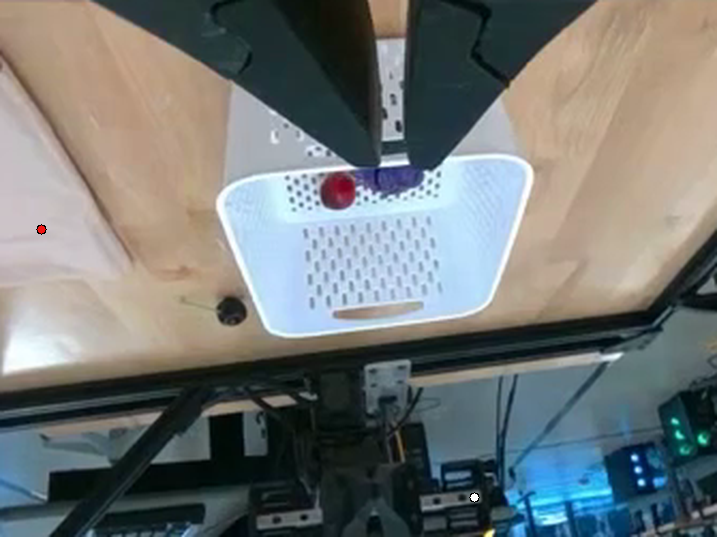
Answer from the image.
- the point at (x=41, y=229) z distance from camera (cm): 47.9
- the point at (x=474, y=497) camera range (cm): 54.9
